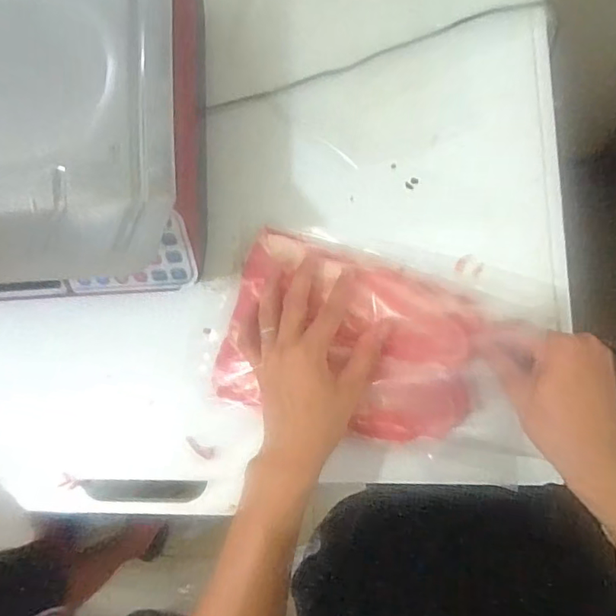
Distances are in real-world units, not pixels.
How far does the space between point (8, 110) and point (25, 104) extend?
0.02 metres

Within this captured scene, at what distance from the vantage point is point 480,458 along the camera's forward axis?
1.535 feet

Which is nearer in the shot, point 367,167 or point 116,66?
point 116,66

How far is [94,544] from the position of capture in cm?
146.8

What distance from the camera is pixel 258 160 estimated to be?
20.94 inches

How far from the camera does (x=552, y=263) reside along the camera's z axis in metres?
0.48

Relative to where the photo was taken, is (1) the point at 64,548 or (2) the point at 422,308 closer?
(2) the point at 422,308

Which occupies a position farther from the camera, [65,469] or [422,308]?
[65,469]

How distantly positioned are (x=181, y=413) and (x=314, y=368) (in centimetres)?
17.6

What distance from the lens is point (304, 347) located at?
0.43 m

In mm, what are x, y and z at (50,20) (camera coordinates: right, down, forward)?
(-230, -257, 467)

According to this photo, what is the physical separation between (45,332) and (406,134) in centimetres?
42.7

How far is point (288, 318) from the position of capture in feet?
1.52

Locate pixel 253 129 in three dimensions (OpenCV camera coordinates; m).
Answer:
(-0.055, -0.181, 0.533)

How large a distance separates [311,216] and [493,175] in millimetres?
179

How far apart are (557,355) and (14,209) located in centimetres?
46.3

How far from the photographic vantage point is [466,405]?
47.5 cm

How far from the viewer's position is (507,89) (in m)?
0.50

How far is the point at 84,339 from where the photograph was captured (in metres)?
0.56

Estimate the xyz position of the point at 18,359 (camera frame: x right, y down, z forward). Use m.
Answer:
(-0.310, 0.054, 0.574)

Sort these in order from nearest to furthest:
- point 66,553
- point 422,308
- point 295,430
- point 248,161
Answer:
1. point 295,430
2. point 422,308
3. point 248,161
4. point 66,553

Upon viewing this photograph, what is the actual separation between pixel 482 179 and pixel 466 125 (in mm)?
57

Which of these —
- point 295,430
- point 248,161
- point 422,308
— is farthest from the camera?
point 248,161
